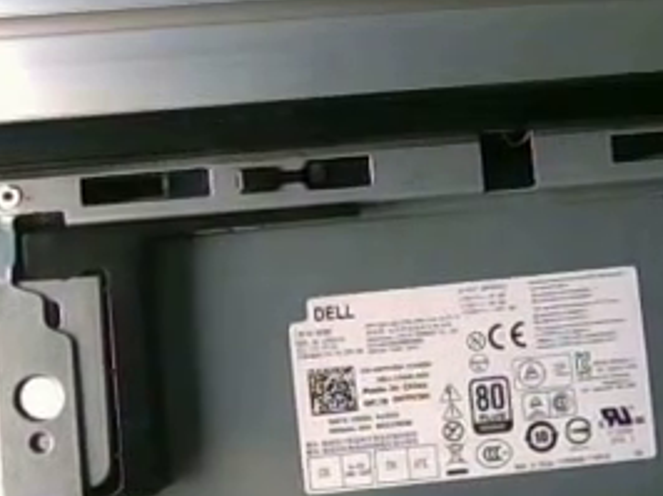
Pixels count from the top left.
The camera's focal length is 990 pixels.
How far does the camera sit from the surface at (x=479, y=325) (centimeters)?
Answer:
Depth: 21.5 centimeters.
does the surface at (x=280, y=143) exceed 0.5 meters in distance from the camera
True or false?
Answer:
false
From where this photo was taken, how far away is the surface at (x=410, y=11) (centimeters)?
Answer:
That's 38.0 centimeters.
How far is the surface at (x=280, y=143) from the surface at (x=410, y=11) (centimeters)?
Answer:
Best guess: 19.0 centimeters.
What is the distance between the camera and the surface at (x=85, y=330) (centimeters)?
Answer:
It's 20.4 centimeters away.
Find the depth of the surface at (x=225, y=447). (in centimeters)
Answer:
Somewhere near 21.4 centimeters.
